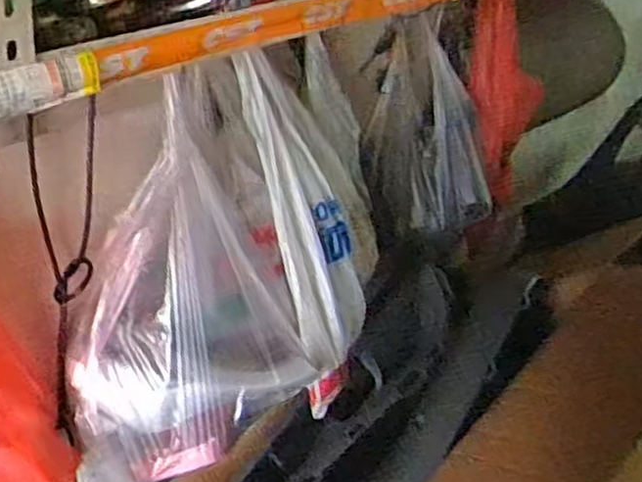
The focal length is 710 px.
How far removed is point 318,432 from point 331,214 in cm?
34.1

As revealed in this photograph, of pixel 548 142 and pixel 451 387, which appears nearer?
pixel 451 387

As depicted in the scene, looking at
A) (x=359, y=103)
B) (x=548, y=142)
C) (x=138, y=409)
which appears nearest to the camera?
(x=138, y=409)

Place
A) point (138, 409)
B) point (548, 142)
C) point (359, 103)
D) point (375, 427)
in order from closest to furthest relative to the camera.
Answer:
point (138, 409) → point (375, 427) → point (359, 103) → point (548, 142)

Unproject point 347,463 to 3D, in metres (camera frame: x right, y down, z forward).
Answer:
(0.034, 0.282, 0.894)

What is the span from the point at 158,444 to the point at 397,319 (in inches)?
17.69

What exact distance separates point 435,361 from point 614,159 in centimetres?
87.9

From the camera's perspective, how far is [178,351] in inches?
30.10

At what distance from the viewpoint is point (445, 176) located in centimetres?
109.2

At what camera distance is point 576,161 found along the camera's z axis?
5.549 ft

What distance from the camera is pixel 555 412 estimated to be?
80.8cm

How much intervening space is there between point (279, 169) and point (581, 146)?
3.579 ft

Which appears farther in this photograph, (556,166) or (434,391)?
(556,166)

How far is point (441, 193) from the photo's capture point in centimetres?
110.0

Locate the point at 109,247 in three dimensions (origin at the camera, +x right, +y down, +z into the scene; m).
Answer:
(-0.220, 0.007, 0.730)

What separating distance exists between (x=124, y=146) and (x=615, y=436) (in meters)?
0.60

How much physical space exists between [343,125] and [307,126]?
0.278ft

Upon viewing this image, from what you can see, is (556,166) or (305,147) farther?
(556,166)

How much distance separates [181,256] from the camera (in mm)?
741

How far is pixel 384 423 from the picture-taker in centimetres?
91.2

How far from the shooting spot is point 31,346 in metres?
0.75

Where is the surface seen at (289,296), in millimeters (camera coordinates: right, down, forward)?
(-38, 66, 840)

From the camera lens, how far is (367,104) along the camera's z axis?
1.05 meters
